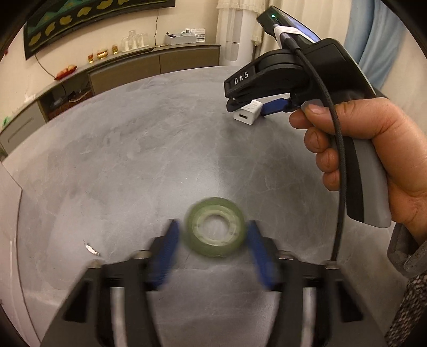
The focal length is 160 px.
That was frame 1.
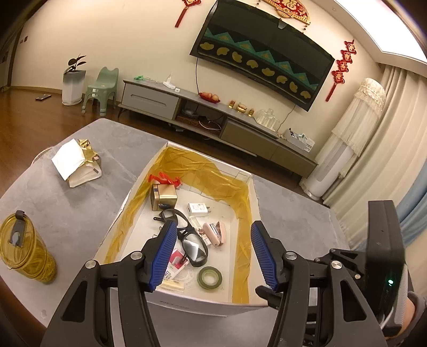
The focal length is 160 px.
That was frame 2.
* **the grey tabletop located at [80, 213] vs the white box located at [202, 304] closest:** the white box
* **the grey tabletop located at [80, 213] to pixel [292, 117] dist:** 206.8 cm
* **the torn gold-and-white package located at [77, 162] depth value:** 27.7 cm
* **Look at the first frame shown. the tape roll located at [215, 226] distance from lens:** 12.7 cm
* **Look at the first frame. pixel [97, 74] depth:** 78.6 cm
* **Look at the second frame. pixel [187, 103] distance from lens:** 169.7 cm
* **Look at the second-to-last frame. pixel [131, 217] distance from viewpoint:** 13.0 cm
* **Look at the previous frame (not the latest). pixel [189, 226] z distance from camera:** 12.2 cm
